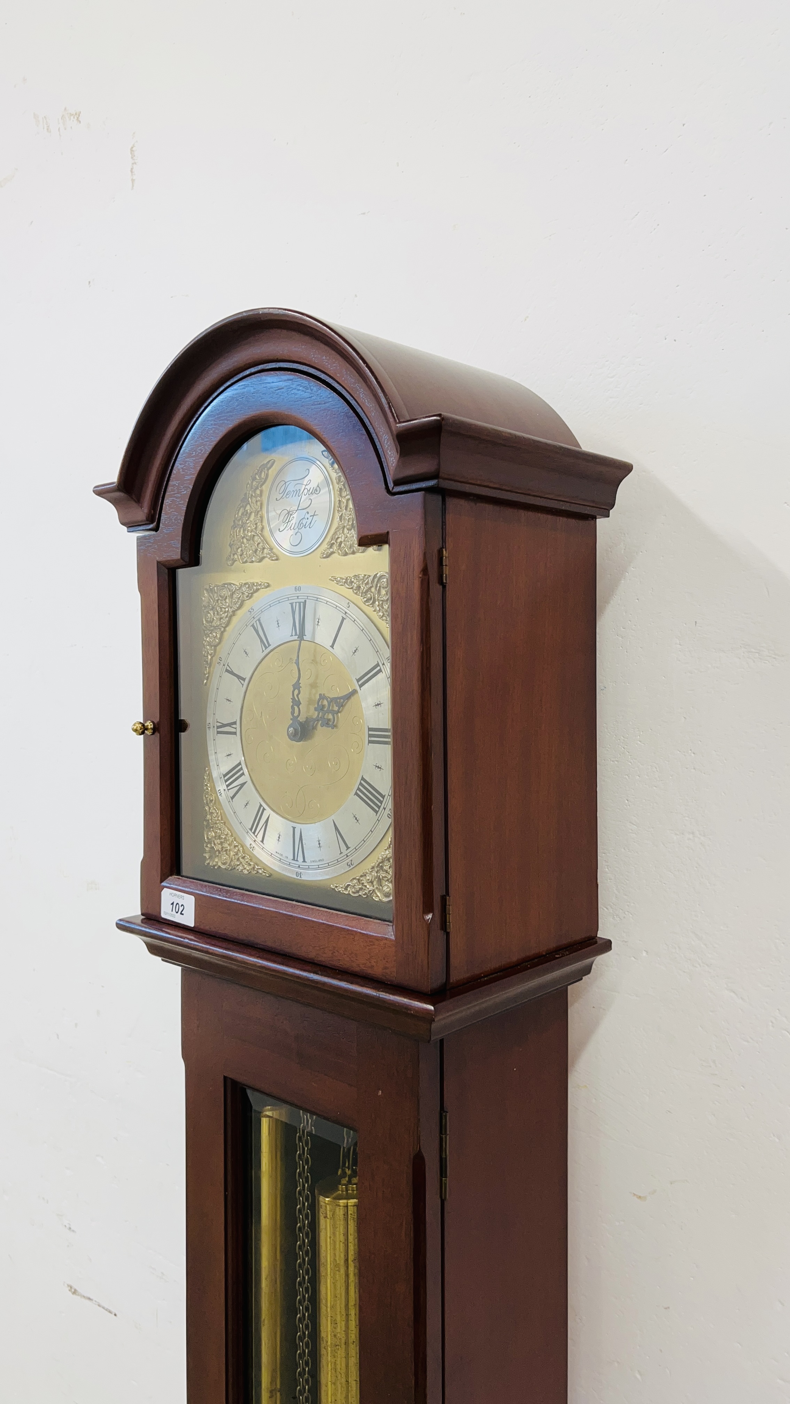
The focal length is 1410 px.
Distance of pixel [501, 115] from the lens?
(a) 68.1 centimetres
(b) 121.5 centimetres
b
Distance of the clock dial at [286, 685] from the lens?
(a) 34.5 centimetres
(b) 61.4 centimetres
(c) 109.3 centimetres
c
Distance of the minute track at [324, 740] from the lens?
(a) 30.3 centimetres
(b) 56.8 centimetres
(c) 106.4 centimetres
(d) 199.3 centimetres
c
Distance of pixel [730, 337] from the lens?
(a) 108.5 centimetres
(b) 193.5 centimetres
a
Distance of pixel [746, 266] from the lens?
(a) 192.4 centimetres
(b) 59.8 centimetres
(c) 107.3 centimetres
c
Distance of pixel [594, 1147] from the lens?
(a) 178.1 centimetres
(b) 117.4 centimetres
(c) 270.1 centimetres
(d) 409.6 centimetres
b
